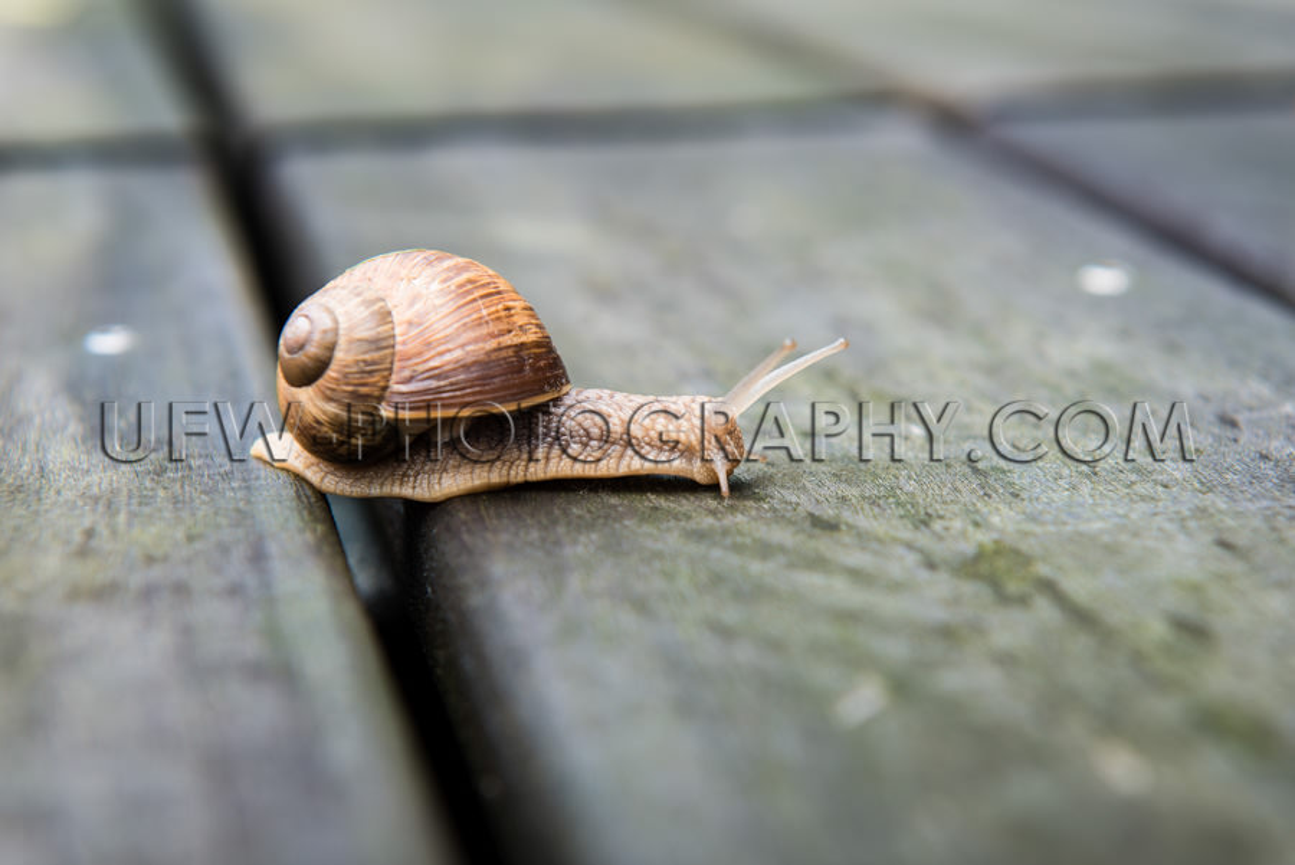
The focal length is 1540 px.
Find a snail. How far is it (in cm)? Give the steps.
Location: (472, 392)
Opposite edges: (278, 366), (839, 349)
Size in the image = sqrt((839 - 278)^2 + (366 - 349)^2) = 561 px
Real size: about 7.3 cm
Depth = focal length * real size / size in the image = 1540 * 7.3 / 561 = 20.0 cm
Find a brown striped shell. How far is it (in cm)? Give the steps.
Location: (410, 353)
Opposite edges: (278, 382), (543, 324)
Size in the image = sqrt((543 - 278)^2 + (382 - 324)^2) = 271 px
Real size: about 3.5 cm
Depth = focal length * real size / size in the image = 1540 * 3.5 / 271 = 19.9 cm
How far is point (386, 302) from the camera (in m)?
0.202
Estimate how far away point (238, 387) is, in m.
0.221
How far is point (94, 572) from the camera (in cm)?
17.1
